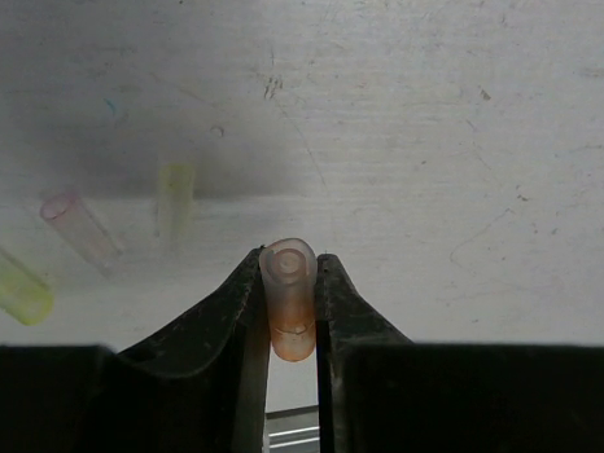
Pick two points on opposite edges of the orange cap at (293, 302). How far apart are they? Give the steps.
True size ≈ 3.2 cm
Edges: (284, 240), (302, 360)
Size in the image = √((302 − 284)² + (360 − 240)²) = 121 px
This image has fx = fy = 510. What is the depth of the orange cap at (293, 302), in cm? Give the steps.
Depth = focal length × true size / size in the image = 510 × 3.2 / 121 = 13.5 cm
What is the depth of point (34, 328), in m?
0.19
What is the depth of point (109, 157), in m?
0.14
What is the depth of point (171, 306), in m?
0.19
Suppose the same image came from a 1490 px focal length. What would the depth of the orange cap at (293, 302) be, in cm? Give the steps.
Depth = focal length × true size / size in the image = 1490 × 3.2 / 121 = 39.4 cm
